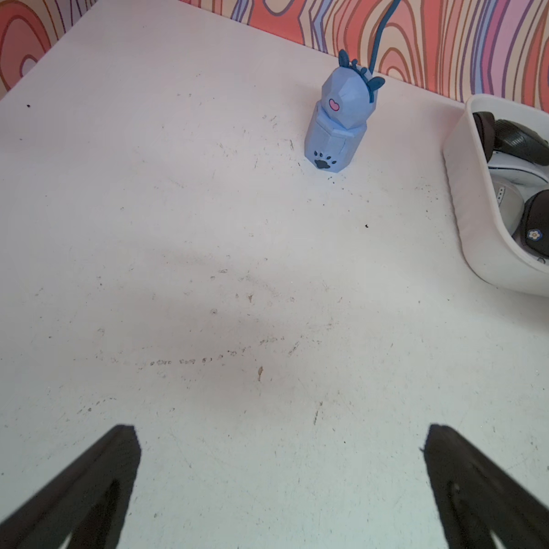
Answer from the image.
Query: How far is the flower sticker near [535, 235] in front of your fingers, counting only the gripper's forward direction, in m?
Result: About 0.26 m.
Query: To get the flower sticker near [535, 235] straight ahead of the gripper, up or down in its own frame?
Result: Down.
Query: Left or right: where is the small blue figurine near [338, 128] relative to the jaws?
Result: Right.
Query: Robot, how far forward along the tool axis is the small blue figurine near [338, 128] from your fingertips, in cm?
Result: About 29 cm.
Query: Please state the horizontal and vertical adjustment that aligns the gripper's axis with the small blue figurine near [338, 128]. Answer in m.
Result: Right: 0.06 m, up: 0.07 m.
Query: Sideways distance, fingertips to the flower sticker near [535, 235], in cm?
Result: Right: 28 cm.
